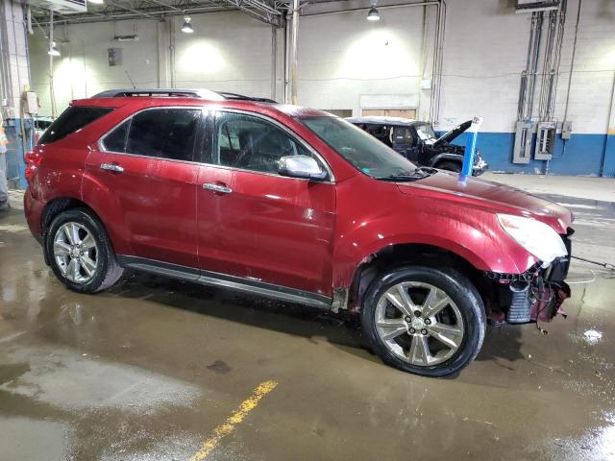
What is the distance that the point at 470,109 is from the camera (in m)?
16.9

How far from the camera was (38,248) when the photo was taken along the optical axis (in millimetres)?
5918

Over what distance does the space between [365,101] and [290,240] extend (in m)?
15.8

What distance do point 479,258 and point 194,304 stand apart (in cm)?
244

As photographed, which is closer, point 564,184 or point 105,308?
point 105,308

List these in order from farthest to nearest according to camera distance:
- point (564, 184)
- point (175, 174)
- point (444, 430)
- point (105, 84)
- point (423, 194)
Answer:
point (105, 84) → point (564, 184) → point (175, 174) → point (423, 194) → point (444, 430)

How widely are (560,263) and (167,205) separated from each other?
2.76m

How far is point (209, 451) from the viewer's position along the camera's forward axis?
2.32 metres

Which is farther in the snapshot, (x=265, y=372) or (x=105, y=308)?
(x=105, y=308)

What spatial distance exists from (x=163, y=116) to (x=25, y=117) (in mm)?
7400

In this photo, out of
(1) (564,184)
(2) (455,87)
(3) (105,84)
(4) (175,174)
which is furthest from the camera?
(3) (105,84)

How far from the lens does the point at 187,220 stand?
3.61 metres

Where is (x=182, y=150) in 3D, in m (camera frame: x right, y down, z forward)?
(-0.95, -0.61, 3.67)

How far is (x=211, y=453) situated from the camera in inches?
90.8

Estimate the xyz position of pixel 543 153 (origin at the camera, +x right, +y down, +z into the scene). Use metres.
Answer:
(7.90, -2.59, 16.22)

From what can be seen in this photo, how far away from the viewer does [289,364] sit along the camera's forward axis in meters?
3.20

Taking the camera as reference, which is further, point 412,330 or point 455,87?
point 455,87

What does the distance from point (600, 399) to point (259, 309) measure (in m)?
2.48

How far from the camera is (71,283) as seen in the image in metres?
4.30

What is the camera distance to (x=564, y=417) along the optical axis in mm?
2660

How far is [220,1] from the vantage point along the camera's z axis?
60.0 feet

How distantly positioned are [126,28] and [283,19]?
7599mm

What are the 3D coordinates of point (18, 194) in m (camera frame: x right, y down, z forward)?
(-5.77, -0.72, 9.68)
